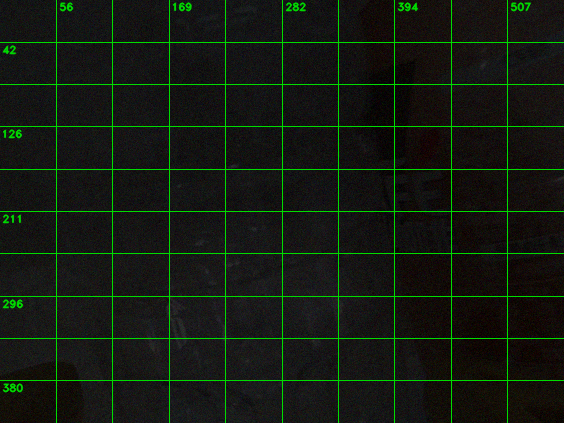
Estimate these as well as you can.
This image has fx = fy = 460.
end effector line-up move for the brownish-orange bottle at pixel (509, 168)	4.5 centimetres right, 4.4 centimetres up
